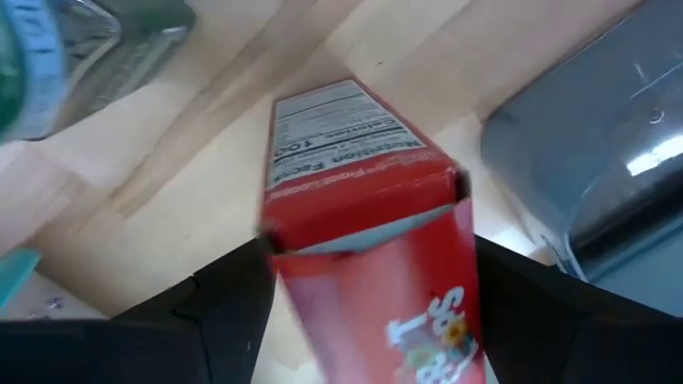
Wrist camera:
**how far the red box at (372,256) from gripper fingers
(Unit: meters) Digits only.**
0.049

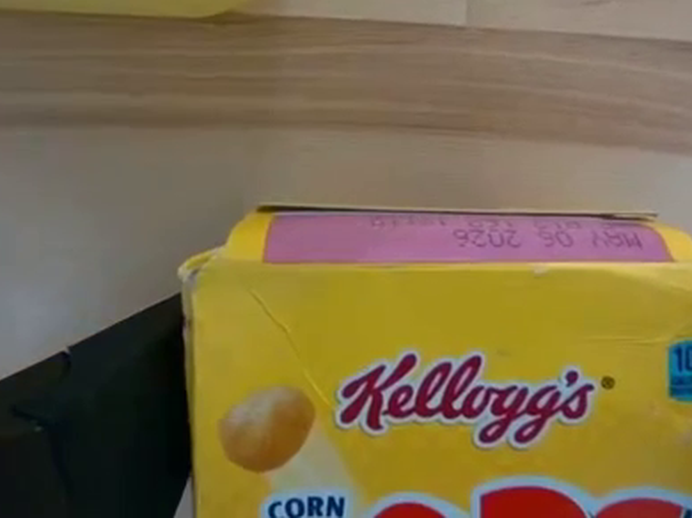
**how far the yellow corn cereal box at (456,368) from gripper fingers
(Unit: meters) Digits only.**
0.035

